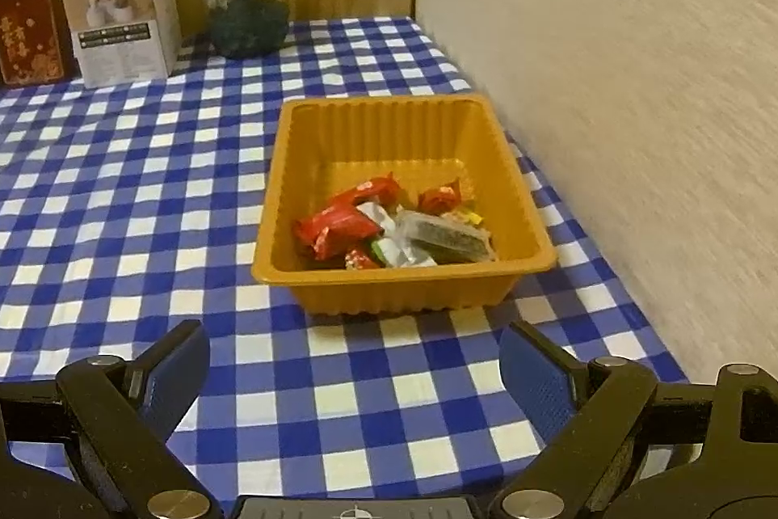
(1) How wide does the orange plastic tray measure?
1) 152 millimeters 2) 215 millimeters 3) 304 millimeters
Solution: 2
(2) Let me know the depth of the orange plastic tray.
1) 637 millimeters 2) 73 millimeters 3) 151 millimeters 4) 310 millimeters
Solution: 1
